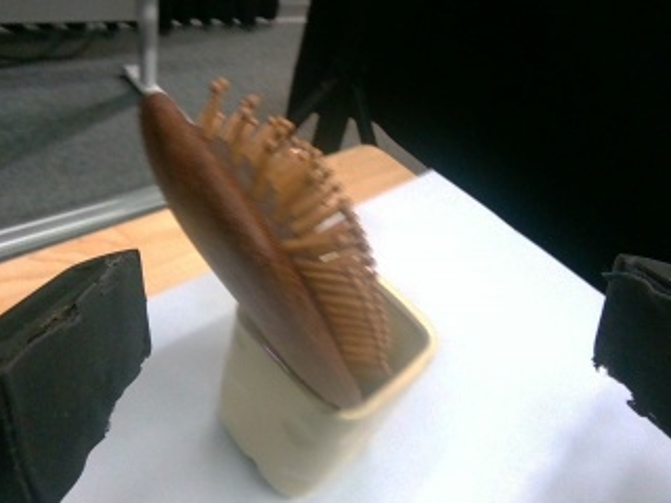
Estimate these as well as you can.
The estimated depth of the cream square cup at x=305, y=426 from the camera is 0.20 m.
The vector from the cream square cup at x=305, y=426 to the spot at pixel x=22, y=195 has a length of 1.28 m.
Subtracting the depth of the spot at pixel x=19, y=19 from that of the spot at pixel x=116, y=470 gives -1.06 m.
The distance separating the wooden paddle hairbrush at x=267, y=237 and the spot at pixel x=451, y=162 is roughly 1.31 m.
